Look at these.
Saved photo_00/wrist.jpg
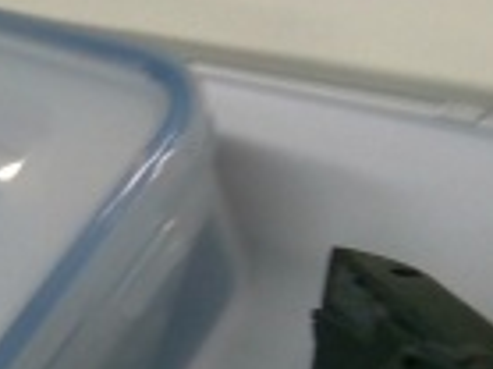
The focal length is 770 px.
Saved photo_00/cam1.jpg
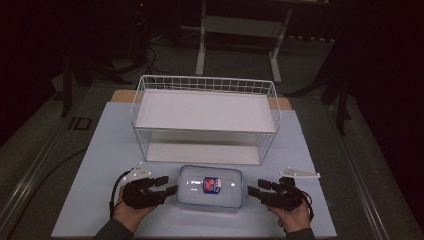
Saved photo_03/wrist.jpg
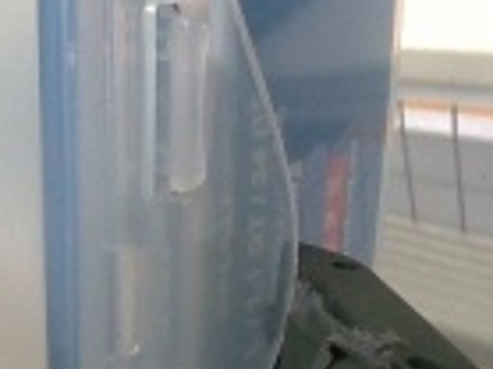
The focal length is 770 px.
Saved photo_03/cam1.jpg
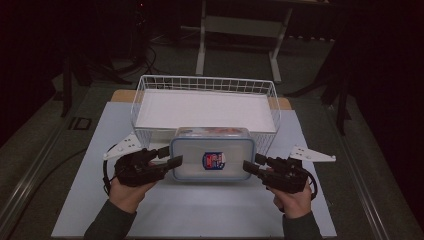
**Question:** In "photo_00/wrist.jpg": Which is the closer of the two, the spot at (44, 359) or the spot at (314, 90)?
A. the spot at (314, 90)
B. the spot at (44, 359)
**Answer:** B

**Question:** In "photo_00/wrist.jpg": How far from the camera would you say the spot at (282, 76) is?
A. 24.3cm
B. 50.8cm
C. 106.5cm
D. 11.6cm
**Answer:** A

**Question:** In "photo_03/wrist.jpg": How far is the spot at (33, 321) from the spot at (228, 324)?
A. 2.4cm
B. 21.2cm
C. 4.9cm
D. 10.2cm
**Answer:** A

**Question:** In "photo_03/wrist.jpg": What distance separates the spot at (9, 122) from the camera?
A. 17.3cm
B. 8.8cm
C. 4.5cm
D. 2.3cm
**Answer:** B

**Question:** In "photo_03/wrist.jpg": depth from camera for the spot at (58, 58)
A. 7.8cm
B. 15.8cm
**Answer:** A

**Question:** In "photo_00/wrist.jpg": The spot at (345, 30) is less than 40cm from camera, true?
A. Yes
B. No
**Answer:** A

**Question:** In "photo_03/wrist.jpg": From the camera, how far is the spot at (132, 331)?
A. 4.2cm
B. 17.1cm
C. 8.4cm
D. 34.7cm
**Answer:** C

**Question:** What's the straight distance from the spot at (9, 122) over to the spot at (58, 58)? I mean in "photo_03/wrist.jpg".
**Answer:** 1.5cm

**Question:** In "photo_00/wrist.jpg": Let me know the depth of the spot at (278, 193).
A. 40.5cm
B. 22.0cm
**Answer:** B

